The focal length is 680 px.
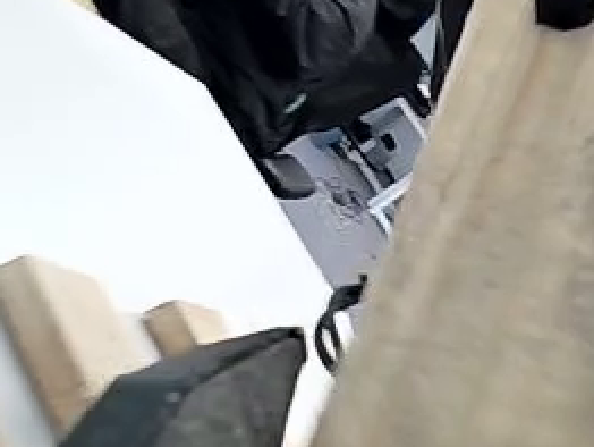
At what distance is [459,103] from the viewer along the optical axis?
0.408 feet

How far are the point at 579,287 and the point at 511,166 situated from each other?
2.6 cm

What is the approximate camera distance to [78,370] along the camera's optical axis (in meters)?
0.290

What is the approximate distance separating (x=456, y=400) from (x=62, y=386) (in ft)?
0.759

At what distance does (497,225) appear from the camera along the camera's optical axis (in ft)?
0.345

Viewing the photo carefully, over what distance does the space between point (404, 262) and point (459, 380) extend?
22 millimetres

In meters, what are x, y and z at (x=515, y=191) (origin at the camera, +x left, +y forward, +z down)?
(-0.035, 0.108, -0.006)

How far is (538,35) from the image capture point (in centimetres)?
13.0

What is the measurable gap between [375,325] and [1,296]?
243mm

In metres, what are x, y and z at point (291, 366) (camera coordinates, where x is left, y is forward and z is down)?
(0.001, 0.100, 0.020)

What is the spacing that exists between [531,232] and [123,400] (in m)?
0.062

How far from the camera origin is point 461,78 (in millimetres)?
129

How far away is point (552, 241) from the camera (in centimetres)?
10.1

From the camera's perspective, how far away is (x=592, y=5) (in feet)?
0.422

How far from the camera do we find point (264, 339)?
0.314 ft

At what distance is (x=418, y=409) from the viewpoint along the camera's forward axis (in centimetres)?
8.9

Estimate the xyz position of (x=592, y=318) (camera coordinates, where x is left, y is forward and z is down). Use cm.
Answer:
(-4.2, 9.1, 1.3)
